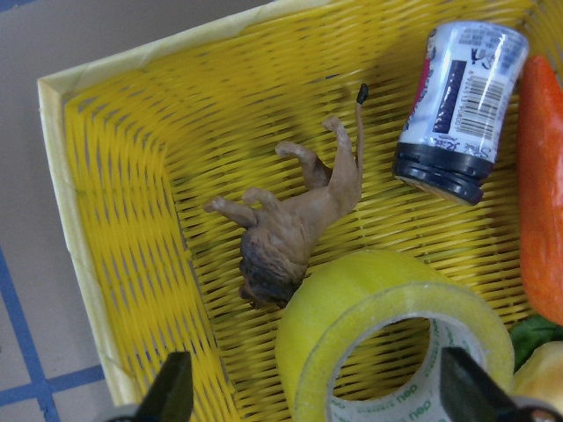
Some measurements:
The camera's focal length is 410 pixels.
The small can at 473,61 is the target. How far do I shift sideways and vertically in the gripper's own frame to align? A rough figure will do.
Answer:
It's 0.08 m right and 0.12 m up in the gripper's frame.
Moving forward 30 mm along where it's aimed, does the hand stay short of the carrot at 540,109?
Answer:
yes
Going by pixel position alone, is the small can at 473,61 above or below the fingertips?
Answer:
The small can at 473,61 appears above the fingertips in the image.
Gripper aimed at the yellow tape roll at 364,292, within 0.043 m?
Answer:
yes
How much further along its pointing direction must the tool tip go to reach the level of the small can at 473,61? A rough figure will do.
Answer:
0.05 m more.
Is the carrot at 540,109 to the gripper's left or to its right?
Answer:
right
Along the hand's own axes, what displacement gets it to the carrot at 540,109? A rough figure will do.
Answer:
In the tool frame, the offset from the fingertips to the carrot at 540,109 is 0.12 m right, 0.10 m up and 0.06 m forward.
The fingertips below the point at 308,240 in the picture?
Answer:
Yes.
